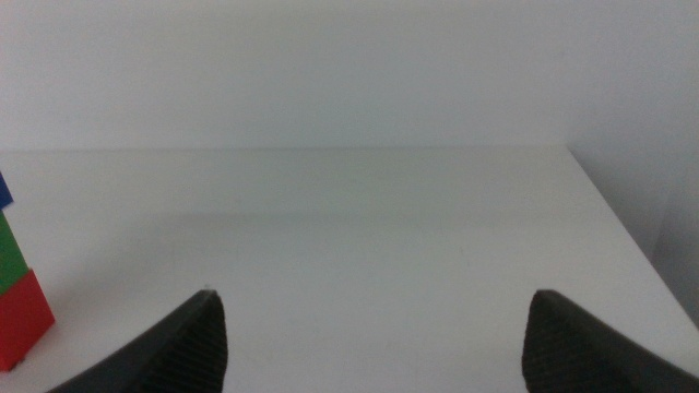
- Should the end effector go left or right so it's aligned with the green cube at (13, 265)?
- left
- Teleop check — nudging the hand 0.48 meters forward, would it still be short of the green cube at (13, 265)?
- no
